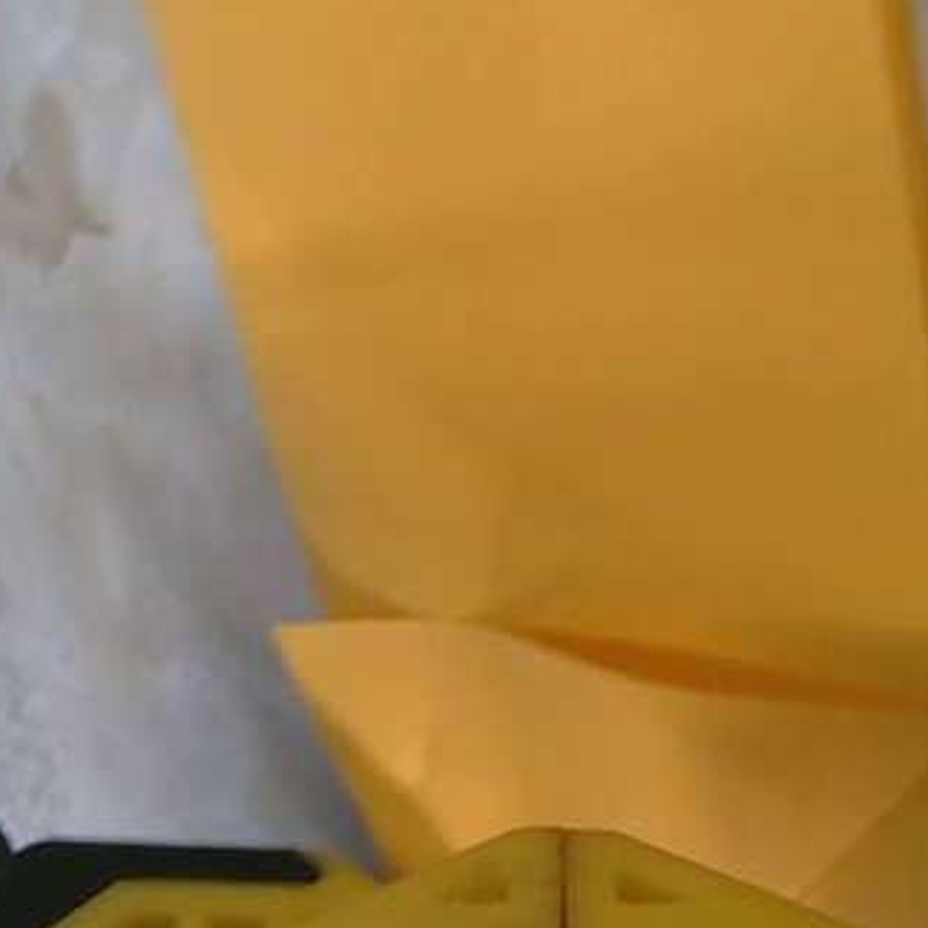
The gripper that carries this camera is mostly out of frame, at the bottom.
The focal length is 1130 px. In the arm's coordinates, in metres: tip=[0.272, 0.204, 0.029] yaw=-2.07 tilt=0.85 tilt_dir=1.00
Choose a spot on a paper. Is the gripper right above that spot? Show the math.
Paper: pixel (541, 67)
Going straight down, the gripper lands at: (723, 783)
Gap right in the image ≈ -0.025 m
Gap up in the image ≈ 0.061 m
Image right, in the arm's axes = (cos(yaw), sin(yaw)) = (cos(-2.07), sin(-2.07)) = (-0.479, -0.878)
Image up, in the arm's axes = (-sin(yaw), cos(yaw)) = (0.878, -0.479)
Move = gap right × image right + gap up × image up = -0.025 × (-0.479, -0.878) + 0.061 × (0.878, -0.479) = (0.066, -0.007) m
New position = tip + move = (0.272, 0.204) + (0.066, -0.007) = (0.338, 0.197) m
Distance to move = √(0.066² + (-0.007)²) = 0.066 m
Lined up (within 0.02 m)? 0.066 ≥ 0.02, so no
